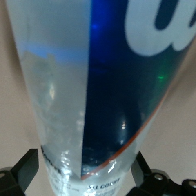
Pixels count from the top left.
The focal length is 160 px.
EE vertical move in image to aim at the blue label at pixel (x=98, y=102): up
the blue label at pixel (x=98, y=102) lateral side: right
